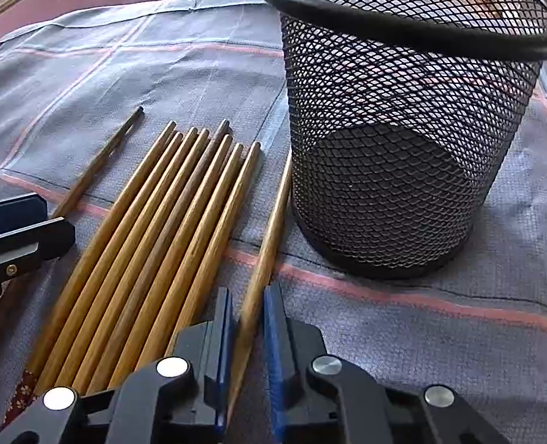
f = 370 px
- est. distance the spot at pixel (x=85, y=336) to the spot at pixel (x=346, y=220) (centimeters): 10.5
- distance camera to the spot at pixel (x=464, y=131) (centimeters): 7.8
- direct distance the spot at pixel (x=6, y=405)–the spot at pixel (x=464, y=131) (centimeters): 18.5
